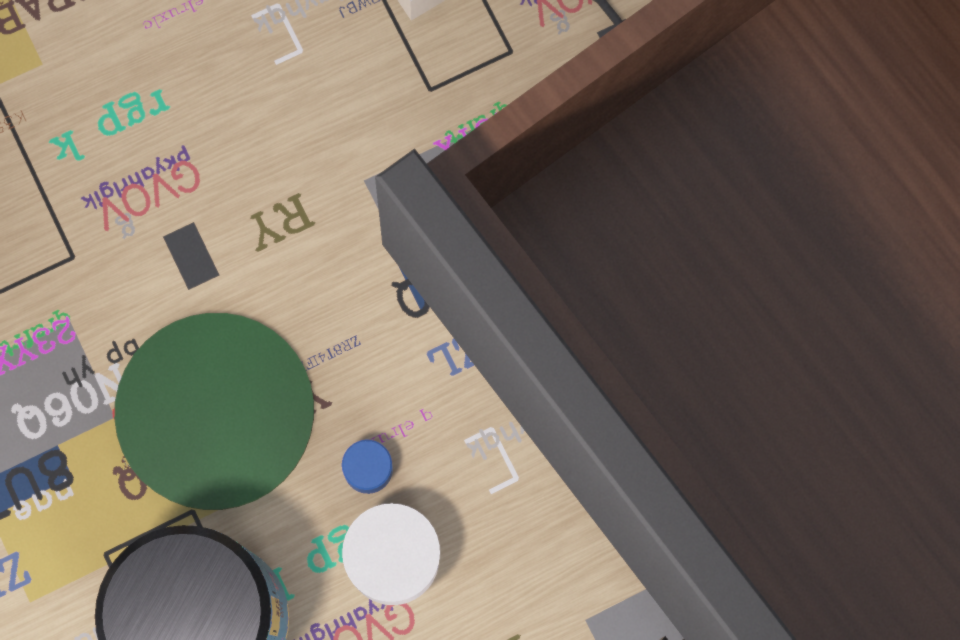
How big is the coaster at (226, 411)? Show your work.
Physical span ≈ 9.7 cm
Edge pixels: (114, 411), (313, 411)
Span in the image = 313 - 114 = 199 px
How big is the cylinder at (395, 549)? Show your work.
Physical span ≈ 4.5 cm
Edge pixels: (357, 588), (426, 519)
Span in the image = √((426 - 357)² + (588 - 519)²) = 98 px
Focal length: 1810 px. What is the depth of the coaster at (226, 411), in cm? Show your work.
Depth = focal length × physical span / span in the image = 1810 × 9.7 / 199 = 88.2 cm
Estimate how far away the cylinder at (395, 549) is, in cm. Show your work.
Depth = focal length × physical span / span in the image = 1810 × 4.5 / 98 = 83.1 cm
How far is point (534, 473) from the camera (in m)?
0.88
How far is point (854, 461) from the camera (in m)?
0.50
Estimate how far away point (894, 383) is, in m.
0.50
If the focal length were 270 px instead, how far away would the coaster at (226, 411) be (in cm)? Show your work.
Depth = focal length × physical span / span in the image = 270 × 9.7 / 199 = 13.2 cm
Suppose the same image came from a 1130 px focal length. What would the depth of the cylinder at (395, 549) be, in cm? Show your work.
Depth = focal length × physical span / span in the image = 1130 × 4.5 / 98 = 51.9 cm
